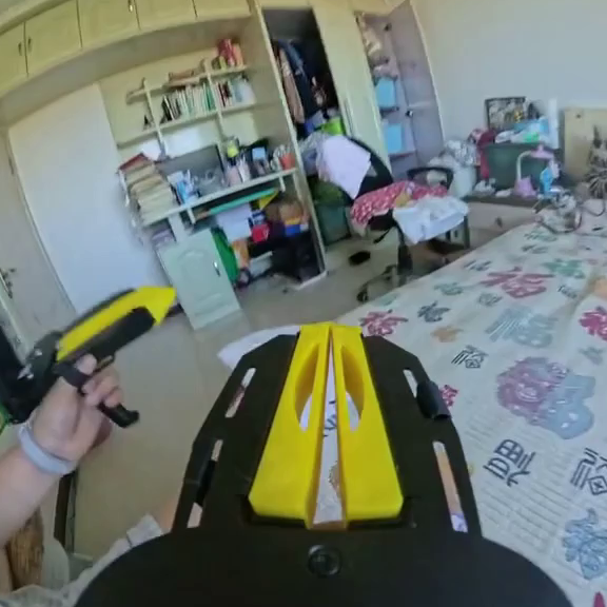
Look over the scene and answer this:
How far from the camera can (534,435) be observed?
26.2cm

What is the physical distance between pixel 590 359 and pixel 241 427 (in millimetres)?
523

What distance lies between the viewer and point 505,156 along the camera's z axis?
119.8 centimetres

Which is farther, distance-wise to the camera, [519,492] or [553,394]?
[553,394]

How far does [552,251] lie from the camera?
674mm

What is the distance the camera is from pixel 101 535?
69.0 cm

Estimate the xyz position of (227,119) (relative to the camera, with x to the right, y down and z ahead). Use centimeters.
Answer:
(-54.1, -126.4, 181.9)

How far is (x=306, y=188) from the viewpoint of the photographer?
1763 millimetres

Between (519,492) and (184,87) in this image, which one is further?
(184,87)

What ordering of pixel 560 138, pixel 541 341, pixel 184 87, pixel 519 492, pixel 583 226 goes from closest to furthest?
pixel 519 492, pixel 541 341, pixel 583 226, pixel 560 138, pixel 184 87

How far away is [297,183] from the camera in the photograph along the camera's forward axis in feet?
5.79

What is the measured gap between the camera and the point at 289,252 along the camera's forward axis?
1.91 metres

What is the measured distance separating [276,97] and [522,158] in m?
1.39

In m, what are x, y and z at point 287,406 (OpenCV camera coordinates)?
(-0.005, 0.028, 0.080)

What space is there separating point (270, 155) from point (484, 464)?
198.4 centimetres

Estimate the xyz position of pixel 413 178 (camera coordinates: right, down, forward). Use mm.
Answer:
(546, -649, 1385)

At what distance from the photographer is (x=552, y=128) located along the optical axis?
104.9 cm

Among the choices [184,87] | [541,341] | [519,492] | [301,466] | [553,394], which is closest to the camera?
[301,466]

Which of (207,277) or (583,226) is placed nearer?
(583,226)

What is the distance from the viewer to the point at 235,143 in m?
1.80

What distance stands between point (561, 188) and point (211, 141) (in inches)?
80.97

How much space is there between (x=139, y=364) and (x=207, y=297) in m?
0.60

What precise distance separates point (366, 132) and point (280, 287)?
47.07 inches
